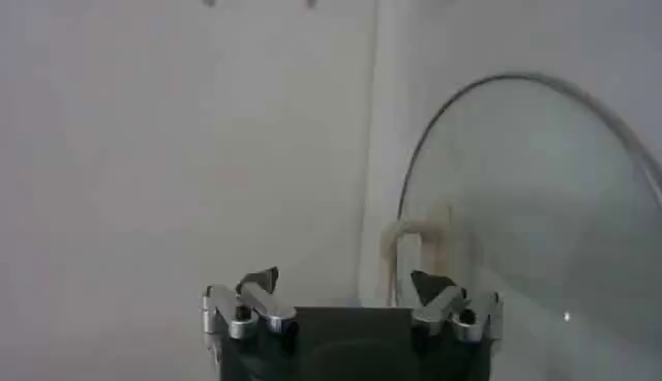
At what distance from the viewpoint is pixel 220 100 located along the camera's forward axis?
1.664ft

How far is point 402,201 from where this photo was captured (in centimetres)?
37.3

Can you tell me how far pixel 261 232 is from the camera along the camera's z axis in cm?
55.4

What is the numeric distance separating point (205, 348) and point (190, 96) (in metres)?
0.418

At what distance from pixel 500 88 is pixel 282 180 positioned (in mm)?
380

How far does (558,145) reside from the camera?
16.8 centimetres

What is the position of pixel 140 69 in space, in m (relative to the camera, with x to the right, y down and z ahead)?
(-0.275, -0.179, 0.487)

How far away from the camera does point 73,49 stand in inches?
18.56

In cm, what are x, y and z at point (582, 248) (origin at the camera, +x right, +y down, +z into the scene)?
(11.6, 2.5, 15.7)

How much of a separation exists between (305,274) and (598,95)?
19.28 inches

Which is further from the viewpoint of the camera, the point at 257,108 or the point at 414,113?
the point at 257,108

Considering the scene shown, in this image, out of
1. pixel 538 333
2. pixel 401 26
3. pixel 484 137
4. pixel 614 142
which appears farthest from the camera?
pixel 401 26

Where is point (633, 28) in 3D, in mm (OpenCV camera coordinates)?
(119, -65, 134)

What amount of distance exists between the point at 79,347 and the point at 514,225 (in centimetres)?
68.5

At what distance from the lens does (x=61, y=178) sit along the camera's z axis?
0.506 m

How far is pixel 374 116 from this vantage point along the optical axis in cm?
50.3

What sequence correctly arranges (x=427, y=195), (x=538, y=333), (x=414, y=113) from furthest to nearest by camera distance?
(x=414, y=113) → (x=427, y=195) → (x=538, y=333)

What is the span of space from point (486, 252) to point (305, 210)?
1.178 feet

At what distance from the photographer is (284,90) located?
514mm

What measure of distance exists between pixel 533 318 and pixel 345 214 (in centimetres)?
38.3

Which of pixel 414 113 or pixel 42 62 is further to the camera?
pixel 42 62

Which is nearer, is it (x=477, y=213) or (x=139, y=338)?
(x=477, y=213)

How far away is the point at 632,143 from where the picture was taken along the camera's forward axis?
0.446 feet
